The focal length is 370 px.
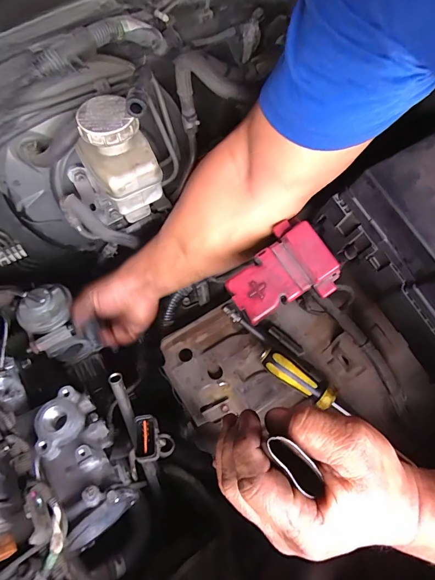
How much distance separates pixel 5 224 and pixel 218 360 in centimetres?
38.9

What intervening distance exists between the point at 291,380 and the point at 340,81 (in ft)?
1.152

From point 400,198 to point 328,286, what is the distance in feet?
0.328

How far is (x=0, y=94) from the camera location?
0.376 metres

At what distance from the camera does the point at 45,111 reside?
39.7 centimetres

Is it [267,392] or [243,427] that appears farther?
[267,392]

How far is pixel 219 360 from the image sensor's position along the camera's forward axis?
521 millimetres

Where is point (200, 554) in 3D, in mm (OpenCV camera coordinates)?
(-20, 322, 452)

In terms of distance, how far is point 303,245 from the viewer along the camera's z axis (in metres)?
0.342

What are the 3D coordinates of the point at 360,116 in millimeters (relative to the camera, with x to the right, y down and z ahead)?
(102, -123, 265)

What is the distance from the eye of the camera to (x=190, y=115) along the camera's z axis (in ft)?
1.556

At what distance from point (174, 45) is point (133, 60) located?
69 mm

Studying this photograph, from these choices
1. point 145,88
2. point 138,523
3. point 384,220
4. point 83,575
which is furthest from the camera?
point 138,523

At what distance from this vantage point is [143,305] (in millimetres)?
511

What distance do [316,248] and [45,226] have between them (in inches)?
13.95

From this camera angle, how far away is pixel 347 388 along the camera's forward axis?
0.488 metres

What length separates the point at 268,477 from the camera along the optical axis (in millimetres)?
210

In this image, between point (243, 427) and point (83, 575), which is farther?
point (83, 575)

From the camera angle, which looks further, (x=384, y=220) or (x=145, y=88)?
(x=384, y=220)

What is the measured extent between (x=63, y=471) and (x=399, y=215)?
420mm

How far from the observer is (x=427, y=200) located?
33.0 cm

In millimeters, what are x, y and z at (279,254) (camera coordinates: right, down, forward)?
(59, -34, 349)

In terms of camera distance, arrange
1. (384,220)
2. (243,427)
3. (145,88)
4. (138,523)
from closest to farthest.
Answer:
1. (243,427)
2. (145,88)
3. (384,220)
4. (138,523)
